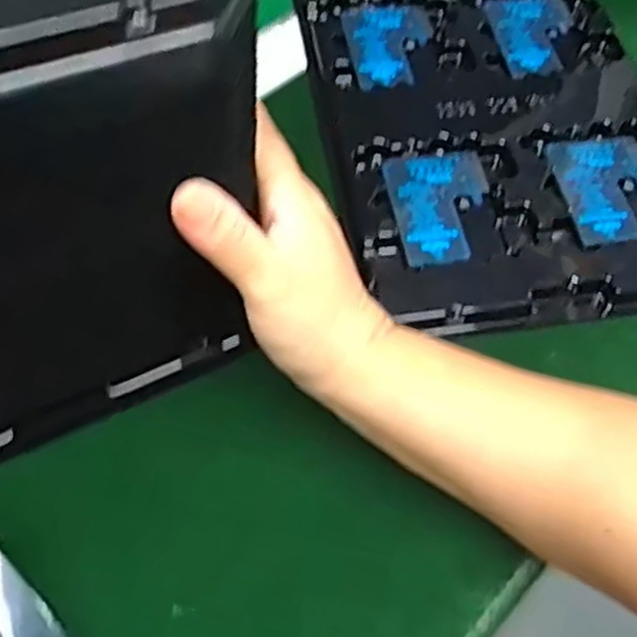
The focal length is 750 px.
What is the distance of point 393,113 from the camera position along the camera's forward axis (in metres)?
0.453

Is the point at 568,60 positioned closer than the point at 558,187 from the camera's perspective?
No

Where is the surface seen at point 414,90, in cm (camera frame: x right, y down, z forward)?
(6.1, -14.6, 47.1)

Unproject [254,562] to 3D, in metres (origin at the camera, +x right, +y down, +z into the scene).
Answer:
(-0.027, 0.104, 0.325)

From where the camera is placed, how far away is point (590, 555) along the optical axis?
0.892ft

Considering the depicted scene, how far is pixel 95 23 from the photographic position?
0.202m

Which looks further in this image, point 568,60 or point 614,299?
point 568,60

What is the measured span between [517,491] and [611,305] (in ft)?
0.511

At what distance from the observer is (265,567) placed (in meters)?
0.323

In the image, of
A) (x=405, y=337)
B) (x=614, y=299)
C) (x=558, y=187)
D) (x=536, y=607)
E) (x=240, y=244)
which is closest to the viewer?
(x=240, y=244)

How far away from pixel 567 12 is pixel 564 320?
25.1cm

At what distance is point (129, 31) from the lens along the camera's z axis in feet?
0.680

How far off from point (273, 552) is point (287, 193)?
0.502ft

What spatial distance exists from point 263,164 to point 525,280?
0.561ft

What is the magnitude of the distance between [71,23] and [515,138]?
1.026 ft

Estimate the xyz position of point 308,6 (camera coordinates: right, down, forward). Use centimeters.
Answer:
(-0.7, -21.4, 50.6)

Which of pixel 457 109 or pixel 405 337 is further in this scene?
pixel 457 109

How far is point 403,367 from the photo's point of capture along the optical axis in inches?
11.80

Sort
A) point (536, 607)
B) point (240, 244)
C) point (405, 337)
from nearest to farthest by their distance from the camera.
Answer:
point (240, 244) → point (405, 337) → point (536, 607)

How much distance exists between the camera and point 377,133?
0.440 m

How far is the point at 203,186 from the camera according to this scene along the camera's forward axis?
262mm

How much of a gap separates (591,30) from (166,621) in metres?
0.449

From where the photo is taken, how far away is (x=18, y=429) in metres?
0.338
